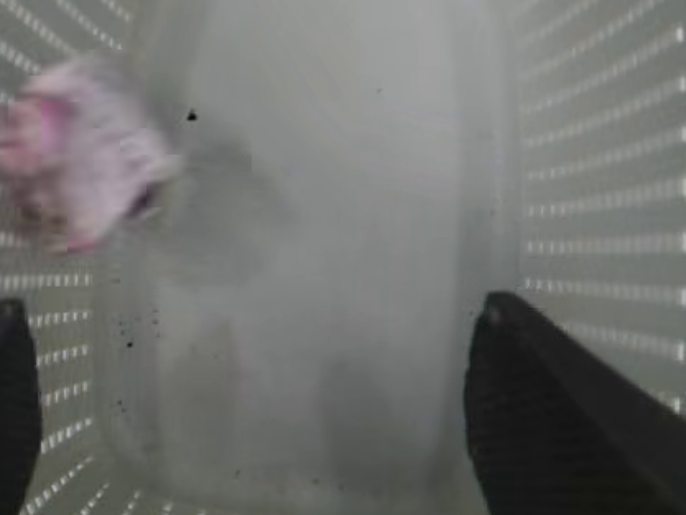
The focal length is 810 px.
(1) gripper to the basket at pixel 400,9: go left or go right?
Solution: right
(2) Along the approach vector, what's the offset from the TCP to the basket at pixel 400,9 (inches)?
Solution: 6.2 inches
